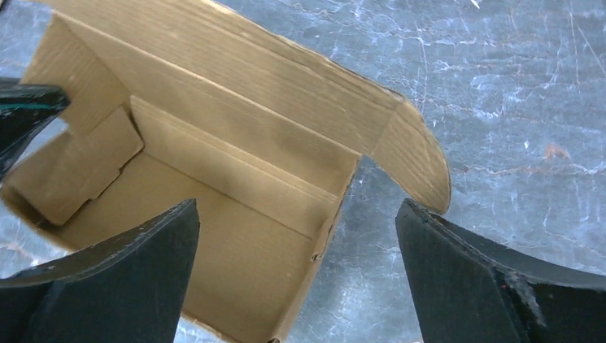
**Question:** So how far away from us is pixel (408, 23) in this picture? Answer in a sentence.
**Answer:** The camera is 29.5 centimetres from pixel (408, 23).

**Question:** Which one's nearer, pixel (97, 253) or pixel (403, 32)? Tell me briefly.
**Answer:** Closer: pixel (97, 253)

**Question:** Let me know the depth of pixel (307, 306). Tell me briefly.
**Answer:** Approximately 26.4 centimetres.

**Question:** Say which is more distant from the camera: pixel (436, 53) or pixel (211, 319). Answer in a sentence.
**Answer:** That would be pixel (436, 53).

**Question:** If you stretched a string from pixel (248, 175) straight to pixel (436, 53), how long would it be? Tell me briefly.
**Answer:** About 18.4 centimetres, straight-line.

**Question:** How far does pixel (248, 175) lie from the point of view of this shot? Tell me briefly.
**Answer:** 25.6 centimetres or so.

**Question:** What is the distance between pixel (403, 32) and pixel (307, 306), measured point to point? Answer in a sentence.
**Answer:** That's roughly 23.5 centimetres.

